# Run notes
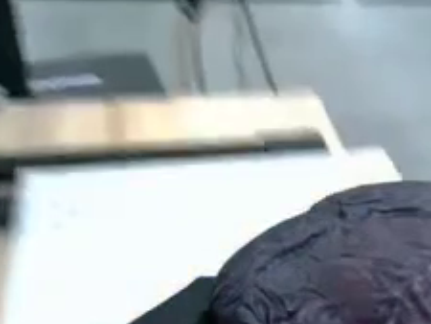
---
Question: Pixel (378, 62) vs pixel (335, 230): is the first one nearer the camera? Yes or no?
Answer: No

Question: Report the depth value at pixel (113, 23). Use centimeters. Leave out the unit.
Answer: 273.2

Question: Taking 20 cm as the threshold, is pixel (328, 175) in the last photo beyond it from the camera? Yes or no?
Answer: Yes

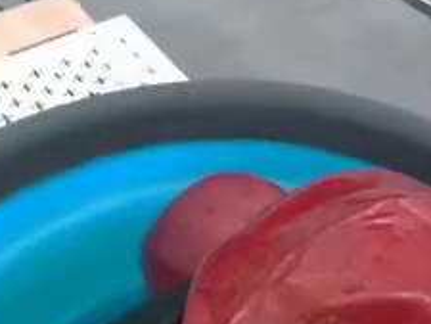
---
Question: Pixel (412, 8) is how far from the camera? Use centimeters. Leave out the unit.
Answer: 211.2

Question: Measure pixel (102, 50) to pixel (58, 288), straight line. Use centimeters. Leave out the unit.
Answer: 19.3

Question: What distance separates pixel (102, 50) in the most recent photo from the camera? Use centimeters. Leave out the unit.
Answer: 34.3

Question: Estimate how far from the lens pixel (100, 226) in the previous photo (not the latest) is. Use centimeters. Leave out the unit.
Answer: 33.4

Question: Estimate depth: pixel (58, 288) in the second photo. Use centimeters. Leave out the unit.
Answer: 17.4

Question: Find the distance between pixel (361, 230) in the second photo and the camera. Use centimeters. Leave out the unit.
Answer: 7.9

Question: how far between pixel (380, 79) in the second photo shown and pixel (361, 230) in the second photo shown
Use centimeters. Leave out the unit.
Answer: 186.7

